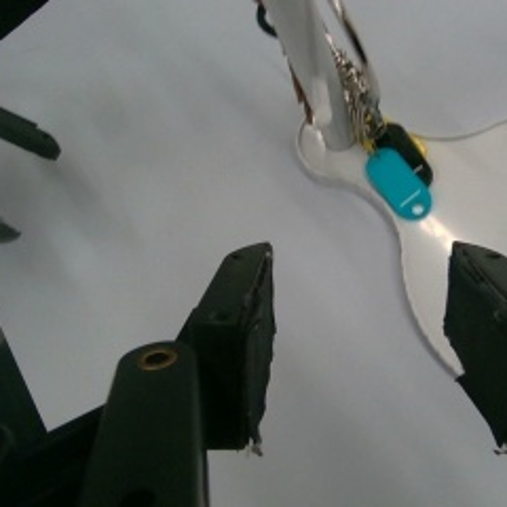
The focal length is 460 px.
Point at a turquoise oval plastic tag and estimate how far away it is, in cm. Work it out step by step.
Location: (402, 189)
Endpoints: (373, 154), (424, 216)
Span in the image = sqrt((424 - 373)**2 + (216 - 154)**2) = 80 px
Real span ~ 4.8 cm
Depth = focal length * real span / span in the image = 460 * 4.8 / 80 = 27.6 cm
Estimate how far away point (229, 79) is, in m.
0.339
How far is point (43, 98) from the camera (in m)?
0.380
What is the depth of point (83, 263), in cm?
32.8
